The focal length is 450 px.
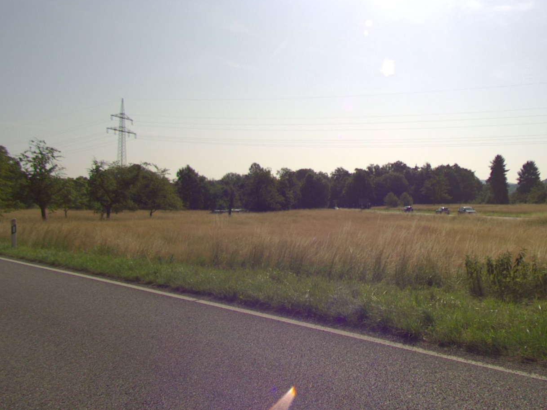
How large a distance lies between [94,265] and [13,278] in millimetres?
1474

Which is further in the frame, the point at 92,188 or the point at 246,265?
the point at 92,188

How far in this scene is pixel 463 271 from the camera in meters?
7.88

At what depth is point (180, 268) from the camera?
9.36 meters

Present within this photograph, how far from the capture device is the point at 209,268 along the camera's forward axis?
10.2m

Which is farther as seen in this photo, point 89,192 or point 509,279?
point 89,192

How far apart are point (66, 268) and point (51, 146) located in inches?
1532

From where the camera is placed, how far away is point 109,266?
9.90 metres

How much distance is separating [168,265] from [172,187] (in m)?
54.5

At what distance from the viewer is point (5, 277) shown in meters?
9.61

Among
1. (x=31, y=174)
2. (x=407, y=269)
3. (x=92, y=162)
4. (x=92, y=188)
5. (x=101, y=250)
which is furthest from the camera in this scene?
(x=92, y=188)

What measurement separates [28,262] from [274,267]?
22.3 ft

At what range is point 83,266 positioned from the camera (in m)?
10.4

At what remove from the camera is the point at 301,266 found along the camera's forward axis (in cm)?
893

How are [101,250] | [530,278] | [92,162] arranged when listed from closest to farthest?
[530,278] < [101,250] < [92,162]

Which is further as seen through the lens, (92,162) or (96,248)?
(92,162)

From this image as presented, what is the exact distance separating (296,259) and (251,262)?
1.04m

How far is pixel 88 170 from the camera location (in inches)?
2007

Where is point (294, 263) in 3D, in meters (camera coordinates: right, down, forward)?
(0.45, 1.16, 9.25)

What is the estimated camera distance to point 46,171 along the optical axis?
149 feet

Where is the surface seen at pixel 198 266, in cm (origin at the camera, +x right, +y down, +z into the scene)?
(-162, 133, 1018)

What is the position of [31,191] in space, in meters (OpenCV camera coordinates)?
(-22.48, -1.18, 44.53)

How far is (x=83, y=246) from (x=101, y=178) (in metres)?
41.2
